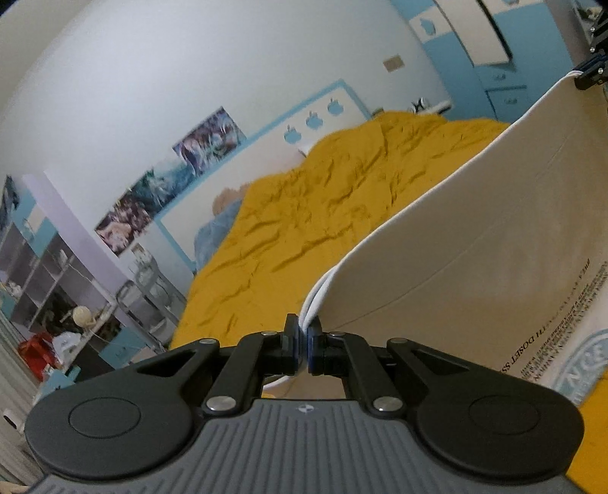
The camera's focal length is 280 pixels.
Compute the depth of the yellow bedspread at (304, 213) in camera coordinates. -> 1.170 metres
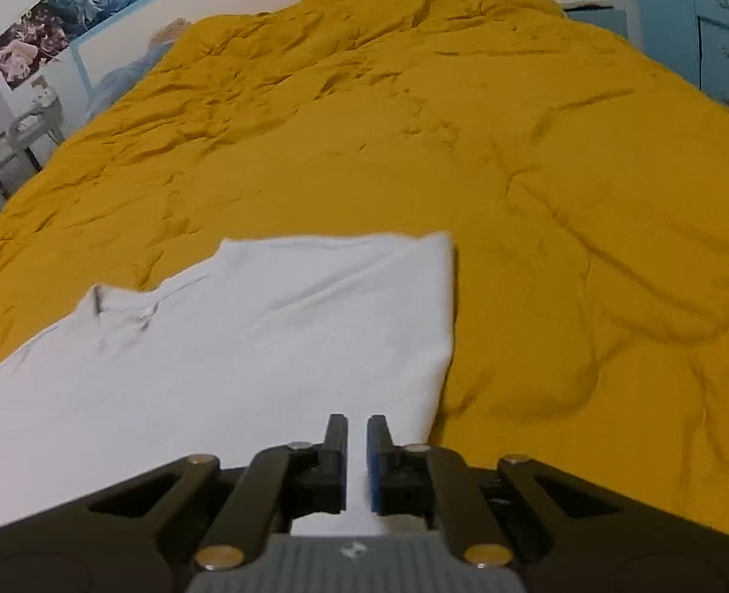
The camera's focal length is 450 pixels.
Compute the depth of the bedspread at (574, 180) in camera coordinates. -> 0.307 metres
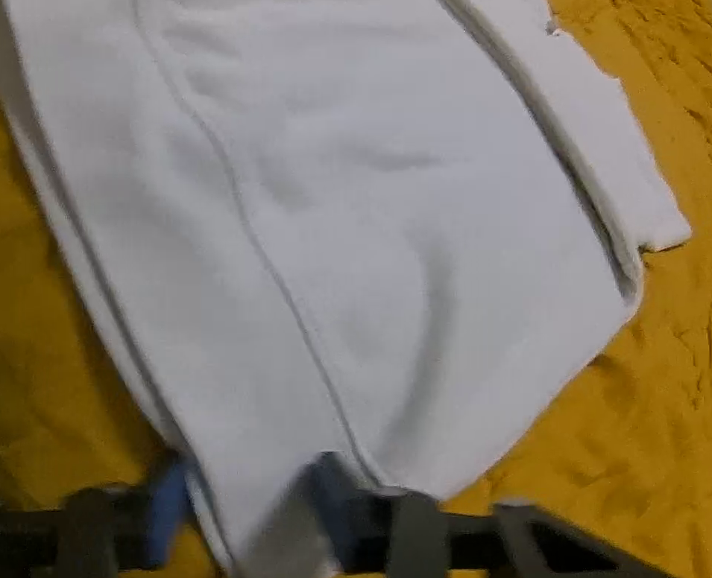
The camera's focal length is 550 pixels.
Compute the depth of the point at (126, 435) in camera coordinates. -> 0.130 metres
